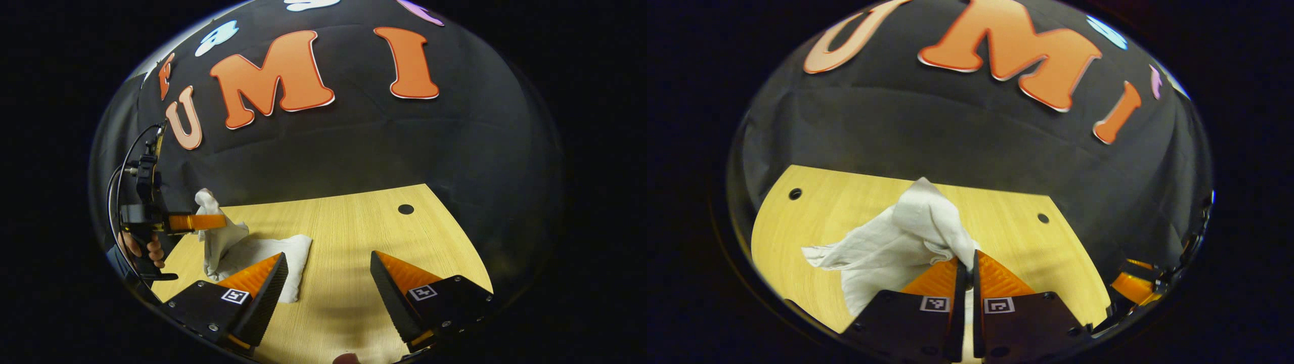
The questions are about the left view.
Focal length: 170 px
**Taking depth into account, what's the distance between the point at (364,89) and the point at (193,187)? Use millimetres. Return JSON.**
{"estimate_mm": 919}

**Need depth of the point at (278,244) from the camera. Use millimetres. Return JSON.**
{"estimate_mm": 417}

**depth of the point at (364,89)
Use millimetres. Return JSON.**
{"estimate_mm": 330}

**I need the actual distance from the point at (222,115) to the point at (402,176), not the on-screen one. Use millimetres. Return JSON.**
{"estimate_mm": 662}

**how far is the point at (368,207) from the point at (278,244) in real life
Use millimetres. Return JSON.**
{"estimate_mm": 317}

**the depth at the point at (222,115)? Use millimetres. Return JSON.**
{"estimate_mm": 404}

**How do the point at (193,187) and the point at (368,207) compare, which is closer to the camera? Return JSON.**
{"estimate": "point at (368,207)"}

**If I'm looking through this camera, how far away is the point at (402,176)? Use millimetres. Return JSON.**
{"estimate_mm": 524}

